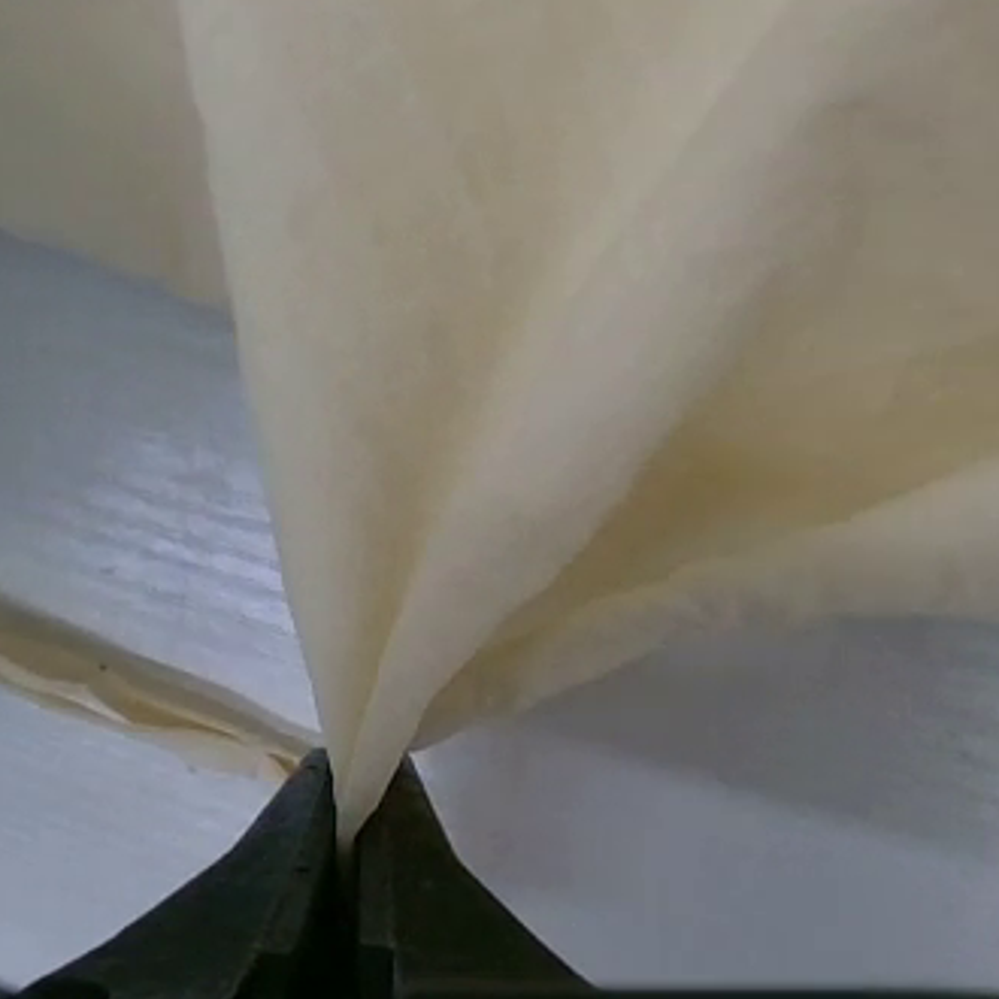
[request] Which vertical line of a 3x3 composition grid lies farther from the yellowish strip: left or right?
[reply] right
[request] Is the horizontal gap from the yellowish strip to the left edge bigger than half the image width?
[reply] no
